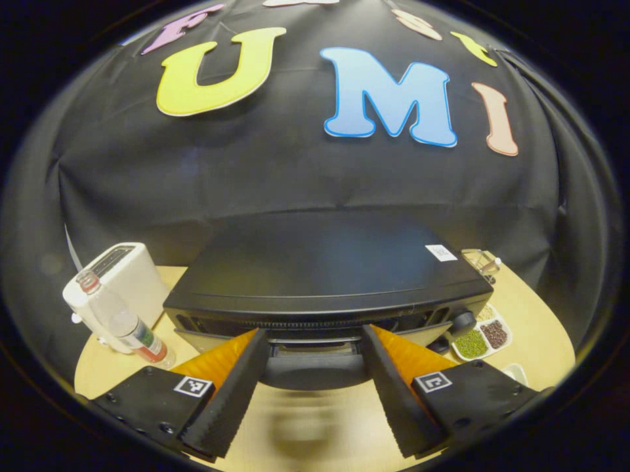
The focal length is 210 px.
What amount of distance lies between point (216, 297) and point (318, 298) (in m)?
0.091

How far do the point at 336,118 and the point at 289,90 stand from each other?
0.132 m

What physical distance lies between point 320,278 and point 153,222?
0.534 m

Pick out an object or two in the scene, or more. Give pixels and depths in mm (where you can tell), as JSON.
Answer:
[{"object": "white toaster", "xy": [121, 278]}, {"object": "dark door handle", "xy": [314, 366], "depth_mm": 125}, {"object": "clear bottle", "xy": [125, 320]}, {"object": "black electric oven", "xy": [320, 275], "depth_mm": 200}]

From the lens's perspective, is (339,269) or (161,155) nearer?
(339,269)

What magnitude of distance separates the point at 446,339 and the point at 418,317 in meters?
0.084

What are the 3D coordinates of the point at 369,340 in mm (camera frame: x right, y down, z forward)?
(38, 80, 123)

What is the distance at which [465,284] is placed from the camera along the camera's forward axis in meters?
0.173

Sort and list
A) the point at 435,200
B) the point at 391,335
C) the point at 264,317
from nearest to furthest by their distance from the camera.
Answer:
the point at 391,335
the point at 264,317
the point at 435,200

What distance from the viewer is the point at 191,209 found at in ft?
1.507

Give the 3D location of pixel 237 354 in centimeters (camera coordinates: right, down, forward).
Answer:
(-4.7, 8.2, 10.2)

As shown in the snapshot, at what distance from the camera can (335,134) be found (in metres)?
0.409

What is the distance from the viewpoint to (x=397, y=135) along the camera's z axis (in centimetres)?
41.4

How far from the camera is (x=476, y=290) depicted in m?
0.161

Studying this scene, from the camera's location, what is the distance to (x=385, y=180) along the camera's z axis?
466mm

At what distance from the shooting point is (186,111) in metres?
0.333

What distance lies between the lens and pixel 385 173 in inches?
18.02

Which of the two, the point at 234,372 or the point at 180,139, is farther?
the point at 180,139
